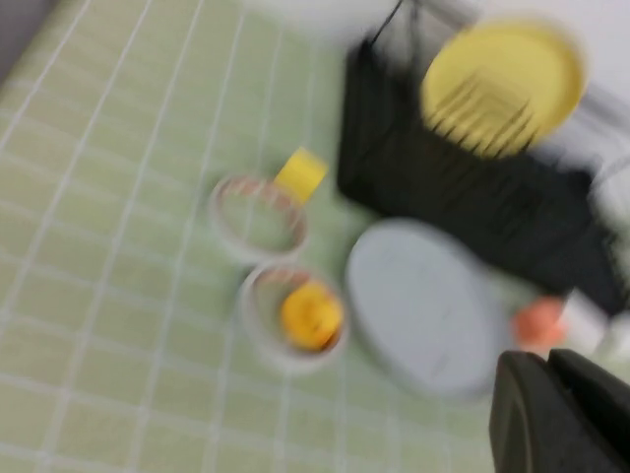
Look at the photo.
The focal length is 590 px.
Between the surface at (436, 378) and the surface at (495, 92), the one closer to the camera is the surface at (436, 378).
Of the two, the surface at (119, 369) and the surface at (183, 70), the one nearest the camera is the surface at (119, 369).
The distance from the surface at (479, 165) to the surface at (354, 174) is 25.0 cm.
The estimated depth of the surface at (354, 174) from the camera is 59.1 cm.
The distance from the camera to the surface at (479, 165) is 76.8 cm.
